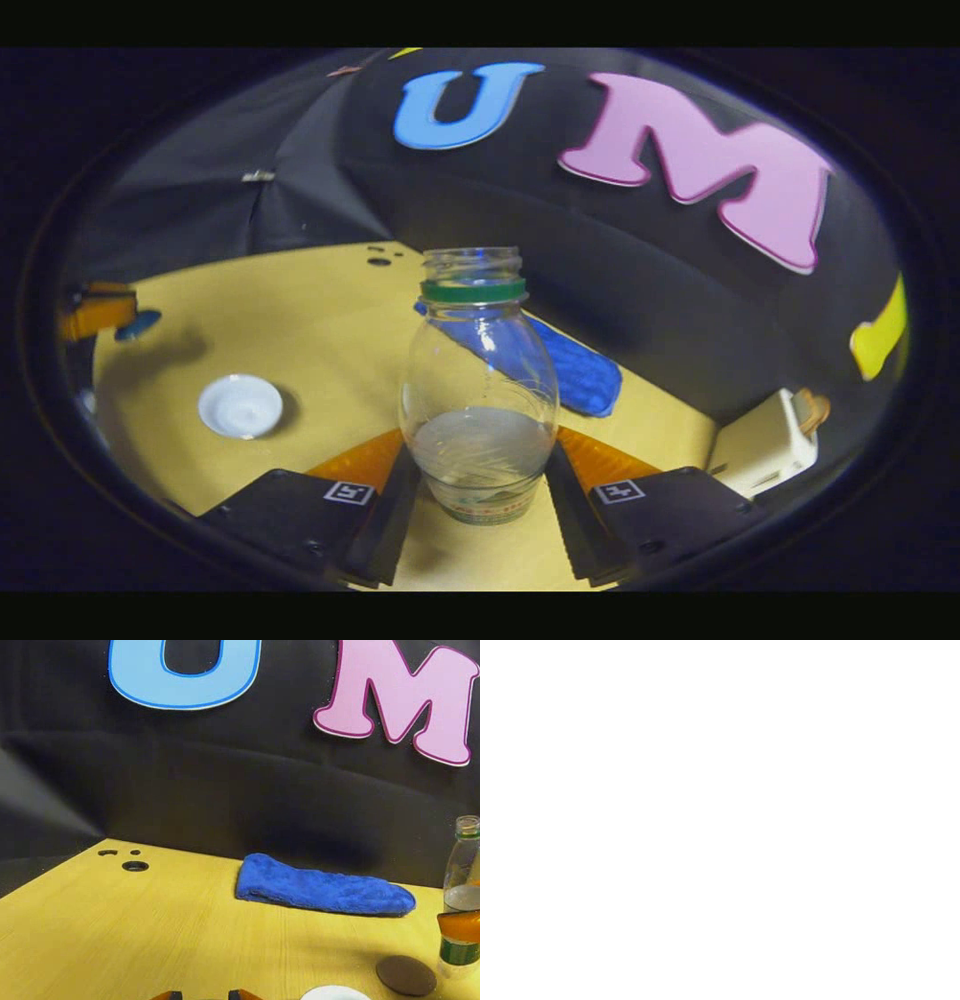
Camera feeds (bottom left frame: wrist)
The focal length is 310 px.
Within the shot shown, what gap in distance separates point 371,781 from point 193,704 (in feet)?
1.223

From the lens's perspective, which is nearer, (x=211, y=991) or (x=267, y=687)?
(x=211, y=991)

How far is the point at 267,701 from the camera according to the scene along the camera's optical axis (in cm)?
52.9

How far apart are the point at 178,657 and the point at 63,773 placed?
383 millimetres

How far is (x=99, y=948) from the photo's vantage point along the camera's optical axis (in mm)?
305

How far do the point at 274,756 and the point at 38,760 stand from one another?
522 mm

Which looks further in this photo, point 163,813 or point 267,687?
point 163,813

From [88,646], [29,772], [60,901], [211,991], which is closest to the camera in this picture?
[211,991]

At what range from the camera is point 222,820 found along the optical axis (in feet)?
2.086

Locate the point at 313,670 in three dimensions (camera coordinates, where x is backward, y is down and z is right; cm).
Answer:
(-49.9, -31.6, 14.4)

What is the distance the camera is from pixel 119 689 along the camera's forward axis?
1.692ft

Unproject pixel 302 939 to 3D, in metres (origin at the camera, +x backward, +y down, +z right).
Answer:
(-0.403, 0.190, 0.094)

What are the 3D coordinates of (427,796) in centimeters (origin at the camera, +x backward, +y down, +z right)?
(-55.1, -6.7, 39.0)

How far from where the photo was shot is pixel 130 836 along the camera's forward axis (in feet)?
2.231

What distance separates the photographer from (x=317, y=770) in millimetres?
569

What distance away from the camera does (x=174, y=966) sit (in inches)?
11.98

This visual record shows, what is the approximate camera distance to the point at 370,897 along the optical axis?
1.709 feet

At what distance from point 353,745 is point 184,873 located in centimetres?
43.6

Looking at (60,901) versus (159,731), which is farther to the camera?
(159,731)

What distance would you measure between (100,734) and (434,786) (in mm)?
695

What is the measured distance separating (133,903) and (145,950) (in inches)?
5.12

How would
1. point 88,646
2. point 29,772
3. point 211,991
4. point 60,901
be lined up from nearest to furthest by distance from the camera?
point 211,991
point 60,901
point 88,646
point 29,772

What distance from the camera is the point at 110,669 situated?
0.500 m
